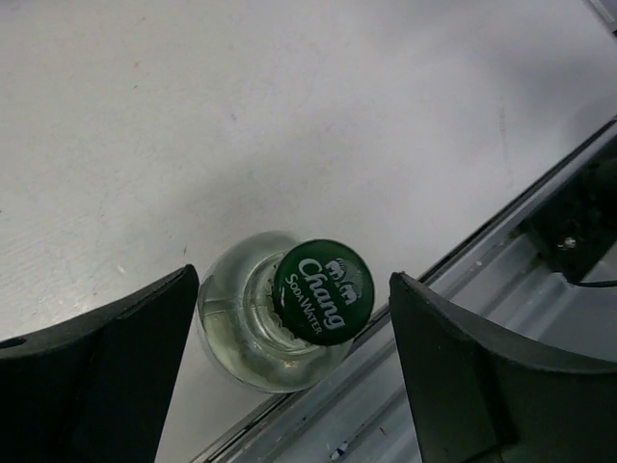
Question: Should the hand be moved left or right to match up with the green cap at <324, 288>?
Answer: Pretty sure it's right.

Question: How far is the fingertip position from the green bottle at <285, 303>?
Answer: 0.057 m away.

